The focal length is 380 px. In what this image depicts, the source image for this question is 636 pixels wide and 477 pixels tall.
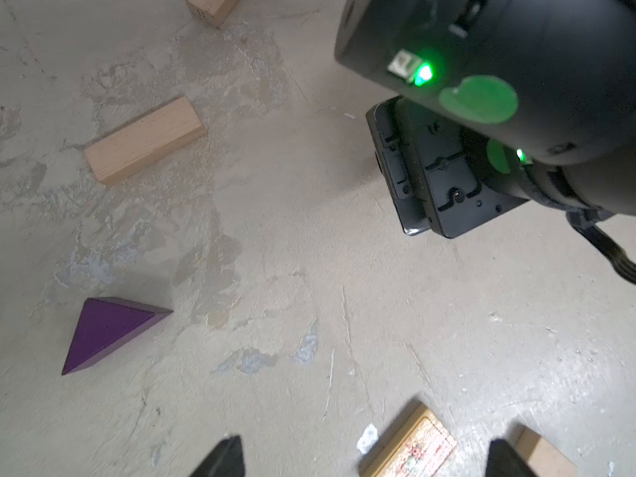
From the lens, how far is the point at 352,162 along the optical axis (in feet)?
0.94

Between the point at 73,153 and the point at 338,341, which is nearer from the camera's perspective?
the point at 338,341

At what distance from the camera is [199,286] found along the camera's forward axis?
276mm

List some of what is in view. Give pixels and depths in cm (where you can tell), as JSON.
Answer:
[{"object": "plain block", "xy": [145, 141], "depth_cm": 27.5}, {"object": "cube", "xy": [546, 465]}, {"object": "purple wedge", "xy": [109, 333], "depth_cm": 24.5}, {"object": "printed block", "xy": [408, 463], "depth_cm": 24.5}]

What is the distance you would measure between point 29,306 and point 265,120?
0.627 feet

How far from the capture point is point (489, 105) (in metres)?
0.07

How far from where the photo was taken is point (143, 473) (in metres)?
0.26

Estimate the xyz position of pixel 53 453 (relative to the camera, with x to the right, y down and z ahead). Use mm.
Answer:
(-158, 121, 266)

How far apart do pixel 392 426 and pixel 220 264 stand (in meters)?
0.15

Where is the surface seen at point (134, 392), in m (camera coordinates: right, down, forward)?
(-0.114, 0.090, 0.269)

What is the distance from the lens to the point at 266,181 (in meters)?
0.28

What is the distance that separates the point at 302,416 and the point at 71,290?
0.17m

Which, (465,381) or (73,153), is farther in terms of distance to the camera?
(73,153)

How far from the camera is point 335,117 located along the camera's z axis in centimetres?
29.0

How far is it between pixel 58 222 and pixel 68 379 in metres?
0.10

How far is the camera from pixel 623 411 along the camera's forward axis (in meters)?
0.26

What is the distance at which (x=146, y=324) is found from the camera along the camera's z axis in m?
0.26
